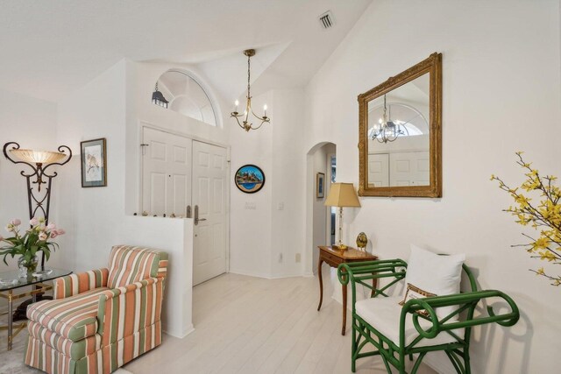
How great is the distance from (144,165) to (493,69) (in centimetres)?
315

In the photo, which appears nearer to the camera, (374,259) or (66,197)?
(374,259)

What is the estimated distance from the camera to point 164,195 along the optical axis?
3174mm

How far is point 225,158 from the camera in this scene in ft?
13.9

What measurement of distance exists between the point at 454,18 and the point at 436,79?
15.7 inches

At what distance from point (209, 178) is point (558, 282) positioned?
11.9 ft

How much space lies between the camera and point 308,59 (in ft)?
11.3

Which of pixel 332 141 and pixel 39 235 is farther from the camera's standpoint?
pixel 332 141

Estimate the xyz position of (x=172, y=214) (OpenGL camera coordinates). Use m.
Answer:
(-1.29, -0.32, -3.12)

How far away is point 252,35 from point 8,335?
3588mm

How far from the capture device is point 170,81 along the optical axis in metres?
3.38

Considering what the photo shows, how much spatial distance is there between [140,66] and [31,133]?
154 centimetres

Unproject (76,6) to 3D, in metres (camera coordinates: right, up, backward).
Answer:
(-1.66, 1.47, -2.13)

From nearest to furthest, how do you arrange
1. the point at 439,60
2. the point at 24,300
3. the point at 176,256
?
the point at 439,60 < the point at 176,256 < the point at 24,300

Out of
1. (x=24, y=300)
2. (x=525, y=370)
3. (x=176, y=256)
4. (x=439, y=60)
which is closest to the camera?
(x=525, y=370)

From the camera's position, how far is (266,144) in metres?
4.09

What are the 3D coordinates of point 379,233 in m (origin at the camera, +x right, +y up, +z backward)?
(0.97, -0.45, -2.55)

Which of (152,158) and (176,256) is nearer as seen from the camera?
(176,256)

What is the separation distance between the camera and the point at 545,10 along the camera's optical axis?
134cm

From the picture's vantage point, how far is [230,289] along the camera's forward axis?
352cm

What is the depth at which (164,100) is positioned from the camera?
3.26 m

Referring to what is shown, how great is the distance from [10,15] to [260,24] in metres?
2.07

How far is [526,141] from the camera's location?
4.66ft
